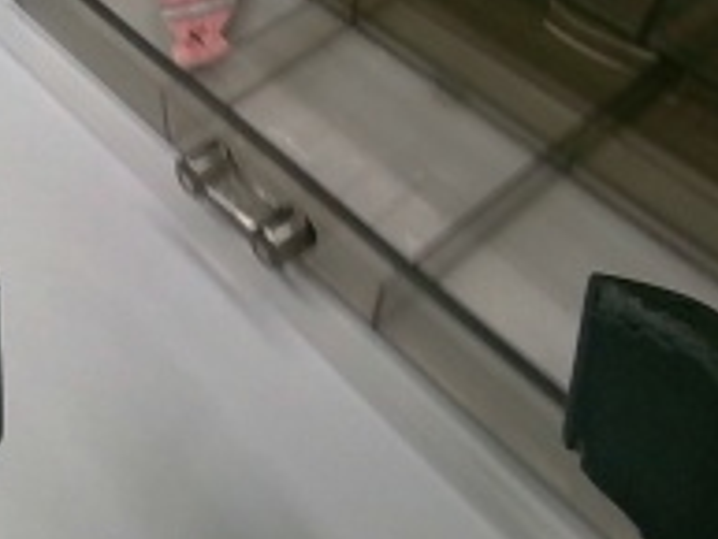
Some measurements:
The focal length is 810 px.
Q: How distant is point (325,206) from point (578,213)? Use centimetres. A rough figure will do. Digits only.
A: 7
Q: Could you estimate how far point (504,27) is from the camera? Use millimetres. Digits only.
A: 231
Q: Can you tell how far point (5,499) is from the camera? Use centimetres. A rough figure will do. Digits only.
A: 15
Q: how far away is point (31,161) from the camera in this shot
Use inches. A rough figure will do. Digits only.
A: 8
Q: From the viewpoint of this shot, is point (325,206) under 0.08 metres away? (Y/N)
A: N
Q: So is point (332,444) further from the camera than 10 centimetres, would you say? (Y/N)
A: Y
